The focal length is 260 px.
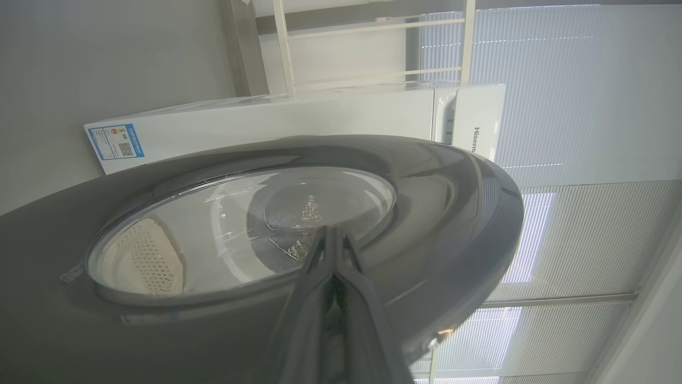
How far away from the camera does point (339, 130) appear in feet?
1.48

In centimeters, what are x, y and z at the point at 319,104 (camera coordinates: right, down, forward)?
(-3.8, -14.1, 44.6)

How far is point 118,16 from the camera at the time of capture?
559mm

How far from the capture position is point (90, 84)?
0.50 m

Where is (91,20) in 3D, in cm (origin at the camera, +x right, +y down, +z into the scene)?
(-51.9, -34.5, 50.0)

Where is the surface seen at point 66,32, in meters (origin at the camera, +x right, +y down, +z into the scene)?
(-0.525, -0.293, 0.454)

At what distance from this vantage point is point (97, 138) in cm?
51.0

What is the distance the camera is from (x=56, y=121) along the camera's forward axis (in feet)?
1.44

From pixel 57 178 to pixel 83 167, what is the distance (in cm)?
5.2

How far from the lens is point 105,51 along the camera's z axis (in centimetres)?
53.1

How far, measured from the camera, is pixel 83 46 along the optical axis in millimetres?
486

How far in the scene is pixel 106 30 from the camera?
534 millimetres

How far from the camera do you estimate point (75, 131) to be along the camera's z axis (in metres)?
0.47
